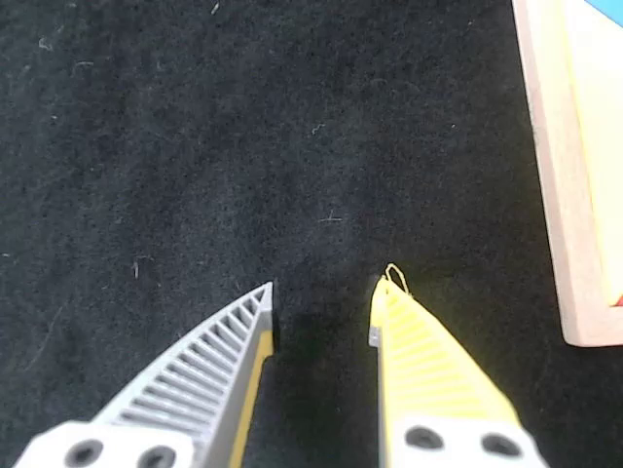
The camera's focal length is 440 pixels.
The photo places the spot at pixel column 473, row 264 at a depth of 136 millimetres.
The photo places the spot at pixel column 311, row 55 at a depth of 146 millimetres.
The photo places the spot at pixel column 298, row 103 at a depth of 144 millimetres.
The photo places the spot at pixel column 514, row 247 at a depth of 136 millimetres.
